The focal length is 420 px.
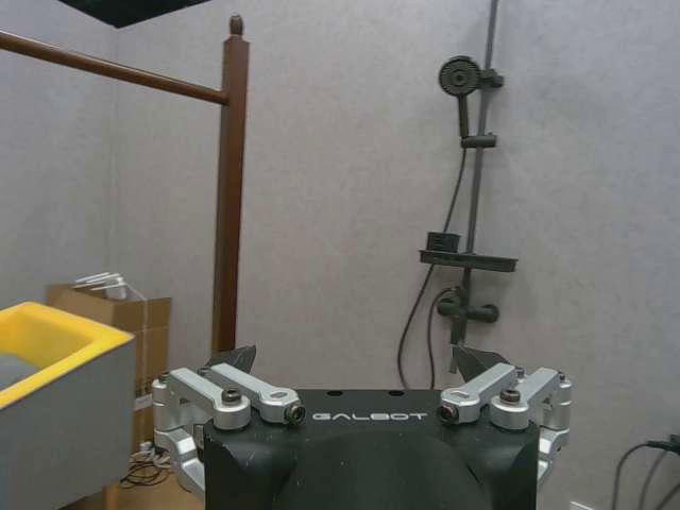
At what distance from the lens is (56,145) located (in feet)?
6.828

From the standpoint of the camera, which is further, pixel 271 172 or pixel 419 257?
pixel 271 172

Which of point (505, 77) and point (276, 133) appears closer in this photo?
point (505, 77)

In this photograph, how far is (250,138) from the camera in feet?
5.947

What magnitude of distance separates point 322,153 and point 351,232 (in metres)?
0.335

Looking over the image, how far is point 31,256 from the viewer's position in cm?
202.3

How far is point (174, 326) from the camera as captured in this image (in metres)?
2.098

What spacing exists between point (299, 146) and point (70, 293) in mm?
1370

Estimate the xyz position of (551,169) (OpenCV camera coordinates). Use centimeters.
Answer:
(63.6, -26.0, 121.5)

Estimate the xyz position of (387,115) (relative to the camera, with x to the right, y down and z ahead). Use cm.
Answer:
(18.5, -50.9, 148.0)

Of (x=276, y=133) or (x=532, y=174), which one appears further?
(x=276, y=133)

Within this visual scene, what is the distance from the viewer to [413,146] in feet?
4.692

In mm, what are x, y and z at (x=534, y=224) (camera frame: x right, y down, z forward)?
(598, -99, 1241)

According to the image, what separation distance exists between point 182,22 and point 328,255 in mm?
1417

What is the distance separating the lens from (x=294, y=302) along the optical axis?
170.5 centimetres

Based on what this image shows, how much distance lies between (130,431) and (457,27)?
6.011ft

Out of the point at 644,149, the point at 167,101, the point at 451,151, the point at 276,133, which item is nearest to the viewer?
the point at 644,149

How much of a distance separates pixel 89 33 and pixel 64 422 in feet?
6.415

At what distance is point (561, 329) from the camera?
3.975 ft

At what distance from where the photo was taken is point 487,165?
1.309m

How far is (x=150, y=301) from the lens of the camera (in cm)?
199.4

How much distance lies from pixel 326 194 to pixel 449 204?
0.486 m

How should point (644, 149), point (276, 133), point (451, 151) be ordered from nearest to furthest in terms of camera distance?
point (644, 149)
point (451, 151)
point (276, 133)
